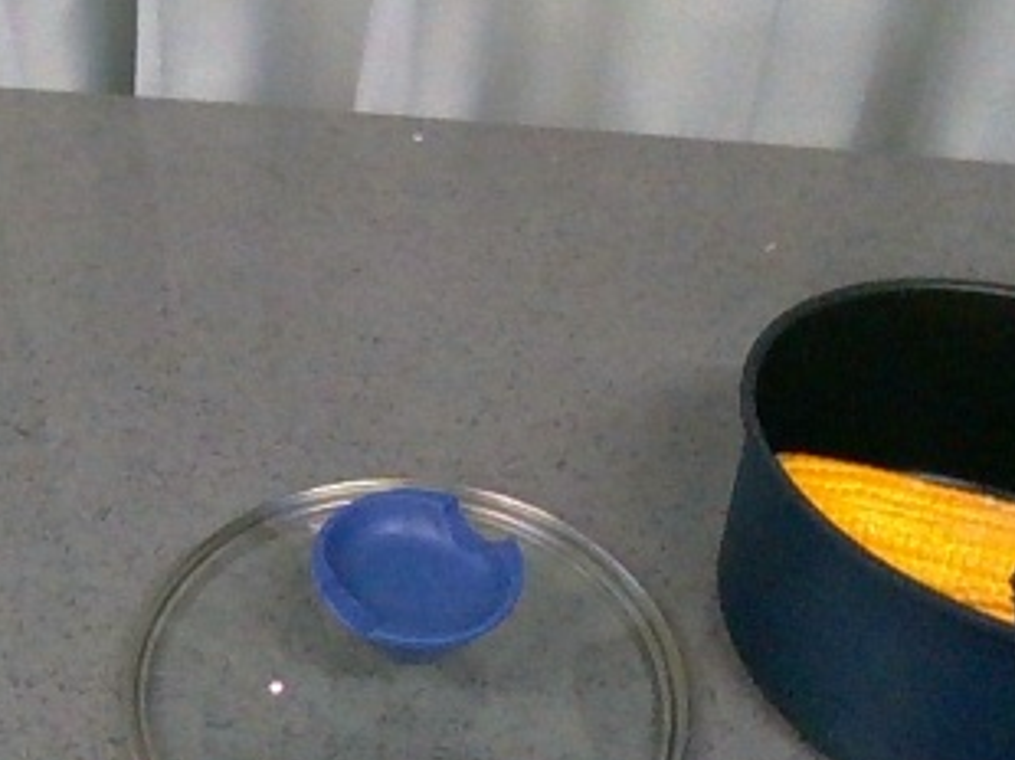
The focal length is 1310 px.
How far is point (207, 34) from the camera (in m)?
0.742
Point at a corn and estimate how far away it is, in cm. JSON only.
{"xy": [957, 538], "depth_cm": 41.1}
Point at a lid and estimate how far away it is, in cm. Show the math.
Pixel: (410, 709)
Edge pixels: (132, 682), (683, 732)
Size in pixels = √((683 - 132)² + (732 - 682)²) = 553 px
Actual size ≈ 16.6 cm
Distance = focal length · actual size / size in pixels = 1310 · 16.6 / 553 = 39.3 cm
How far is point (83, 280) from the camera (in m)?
0.603
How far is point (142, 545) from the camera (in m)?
0.453
